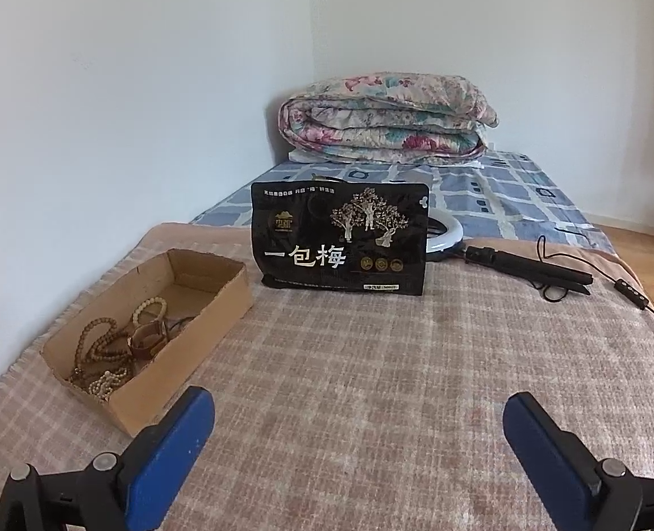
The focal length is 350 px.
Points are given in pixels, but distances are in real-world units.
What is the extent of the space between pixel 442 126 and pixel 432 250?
0.711 metres

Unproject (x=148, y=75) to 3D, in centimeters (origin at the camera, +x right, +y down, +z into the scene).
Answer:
(-39.8, -42.0, 61.1)

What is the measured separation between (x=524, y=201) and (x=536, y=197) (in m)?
0.077

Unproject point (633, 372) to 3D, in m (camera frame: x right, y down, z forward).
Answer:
(0.353, 0.119, 0.274)

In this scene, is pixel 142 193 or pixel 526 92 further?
pixel 526 92

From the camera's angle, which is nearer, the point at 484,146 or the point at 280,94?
the point at 484,146

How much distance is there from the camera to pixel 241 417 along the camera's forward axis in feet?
1.005

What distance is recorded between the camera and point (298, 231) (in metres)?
0.464

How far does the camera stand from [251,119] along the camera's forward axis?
1.071 metres

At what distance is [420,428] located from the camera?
28.0 cm

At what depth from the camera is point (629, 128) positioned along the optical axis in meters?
1.128

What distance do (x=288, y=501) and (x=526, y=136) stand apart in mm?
1679

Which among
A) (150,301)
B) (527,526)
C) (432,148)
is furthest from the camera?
(432,148)

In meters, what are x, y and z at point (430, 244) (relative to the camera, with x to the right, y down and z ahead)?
(0.162, -0.034, 0.530)

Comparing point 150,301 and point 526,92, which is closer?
point 150,301

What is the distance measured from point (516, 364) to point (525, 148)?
1.446 meters

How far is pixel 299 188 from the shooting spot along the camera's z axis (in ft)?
1.464

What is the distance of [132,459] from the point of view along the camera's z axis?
0.212 ft

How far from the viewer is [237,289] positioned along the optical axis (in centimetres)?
42.1

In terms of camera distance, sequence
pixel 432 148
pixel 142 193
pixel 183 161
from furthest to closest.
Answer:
pixel 432 148 → pixel 183 161 → pixel 142 193

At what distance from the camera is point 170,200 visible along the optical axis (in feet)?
2.508

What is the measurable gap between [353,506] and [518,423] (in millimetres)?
201

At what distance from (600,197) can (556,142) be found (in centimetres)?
39.1
